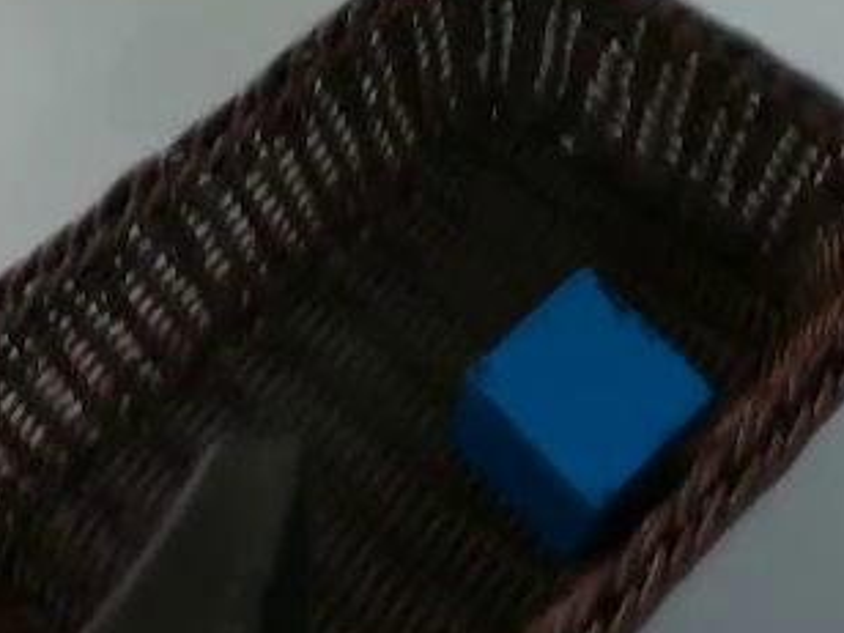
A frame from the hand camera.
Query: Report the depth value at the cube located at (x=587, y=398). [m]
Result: Around 0.452 meters.
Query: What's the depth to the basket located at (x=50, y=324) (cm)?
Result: I'd estimate 48.0 centimeters.
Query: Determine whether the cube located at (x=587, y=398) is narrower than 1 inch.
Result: No.
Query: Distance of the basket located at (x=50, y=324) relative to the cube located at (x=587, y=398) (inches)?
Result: ~6.1 inches
